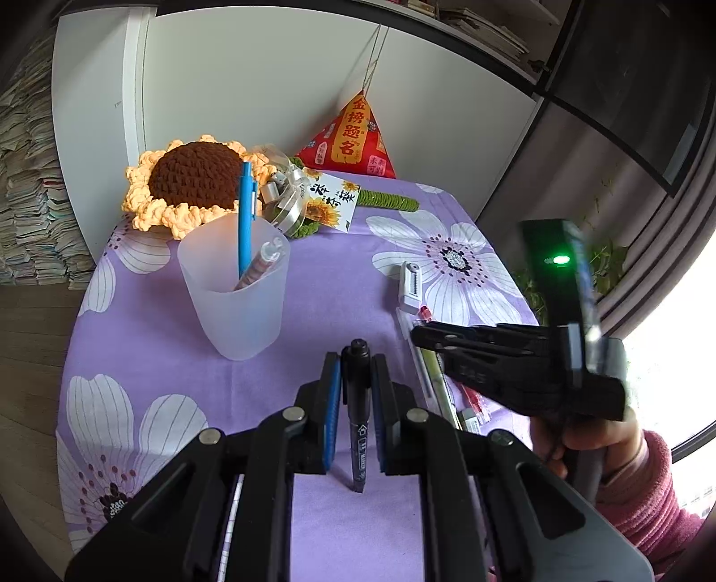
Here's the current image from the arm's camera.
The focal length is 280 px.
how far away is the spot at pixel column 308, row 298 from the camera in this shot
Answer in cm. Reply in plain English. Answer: The camera is separated from the spot at pixel column 308, row 298 by 26.9 cm.
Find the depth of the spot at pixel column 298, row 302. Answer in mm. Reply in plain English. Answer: The spot at pixel column 298, row 302 is at a depth of 261 mm.
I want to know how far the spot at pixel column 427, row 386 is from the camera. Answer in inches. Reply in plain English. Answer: Along the camera's viewing axis, the spot at pixel column 427, row 386 is 9.3 in out.
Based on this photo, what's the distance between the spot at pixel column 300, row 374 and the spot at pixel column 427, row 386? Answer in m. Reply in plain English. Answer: The direct distance between the spot at pixel column 300, row 374 and the spot at pixel column 427, row 386 works out to 0.114 m.
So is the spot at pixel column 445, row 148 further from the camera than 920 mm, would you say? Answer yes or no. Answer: No.
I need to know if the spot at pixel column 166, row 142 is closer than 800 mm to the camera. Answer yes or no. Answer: Yes.
